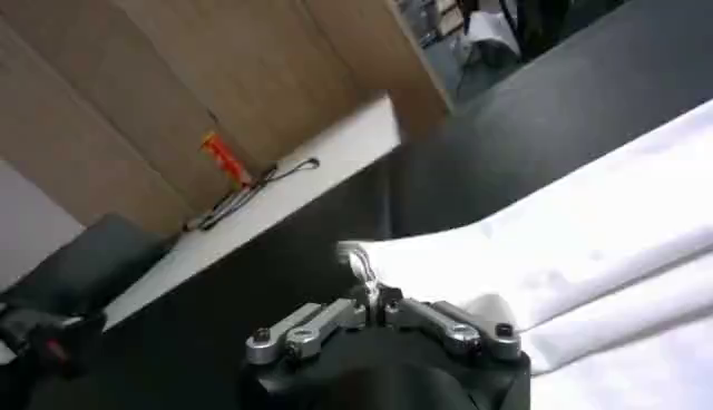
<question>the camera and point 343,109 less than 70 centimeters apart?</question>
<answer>no</answer>
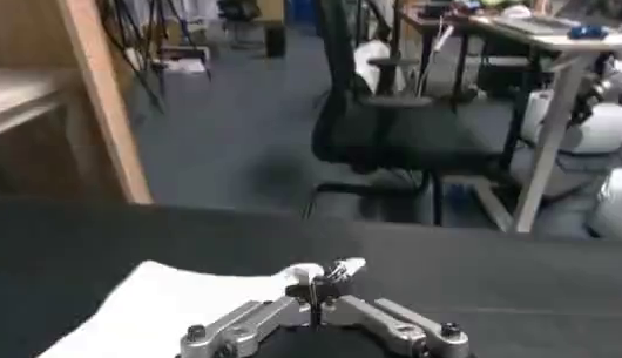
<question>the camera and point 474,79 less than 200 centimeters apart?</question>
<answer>no</answer>
